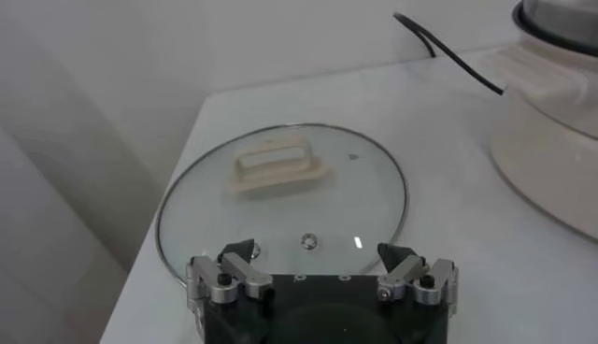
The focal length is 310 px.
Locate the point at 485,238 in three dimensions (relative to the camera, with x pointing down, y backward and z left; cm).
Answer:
(5.9, -27.7, -16.8)

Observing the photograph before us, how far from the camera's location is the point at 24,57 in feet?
1.76

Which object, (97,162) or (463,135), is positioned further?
(97,162)

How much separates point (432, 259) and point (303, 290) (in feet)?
0.53

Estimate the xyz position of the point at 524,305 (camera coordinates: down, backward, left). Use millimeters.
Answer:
(99, -229, -169)

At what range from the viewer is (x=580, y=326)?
21.3 centimetres

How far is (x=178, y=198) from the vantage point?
366 millimetres

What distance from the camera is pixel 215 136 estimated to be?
472 millimetres

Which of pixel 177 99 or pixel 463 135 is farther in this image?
pixel 177 99

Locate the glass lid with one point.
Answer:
[280, 202]

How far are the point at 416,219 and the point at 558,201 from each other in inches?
4.68

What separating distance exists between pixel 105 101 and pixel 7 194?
22.7cm

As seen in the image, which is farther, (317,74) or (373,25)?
(317,74)

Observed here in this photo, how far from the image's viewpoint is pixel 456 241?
10.98 inches

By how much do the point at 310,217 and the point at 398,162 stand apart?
13.6 centimetres

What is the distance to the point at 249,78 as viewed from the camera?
0.60 m

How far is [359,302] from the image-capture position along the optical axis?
14.5 cm

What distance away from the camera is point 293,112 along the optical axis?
0.50m
